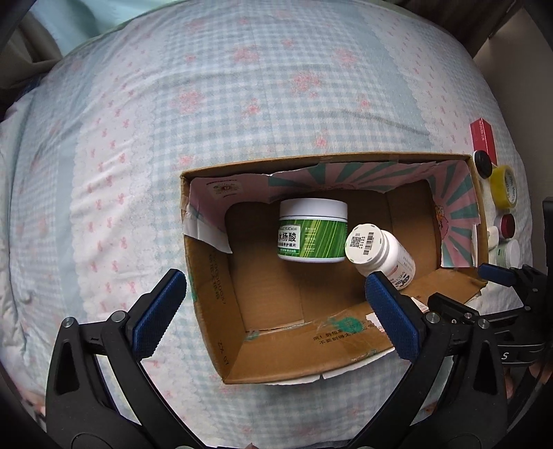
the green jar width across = 6.3 centimeters
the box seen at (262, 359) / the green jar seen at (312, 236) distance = 12.1 centimeters
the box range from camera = 15.5 centimeters
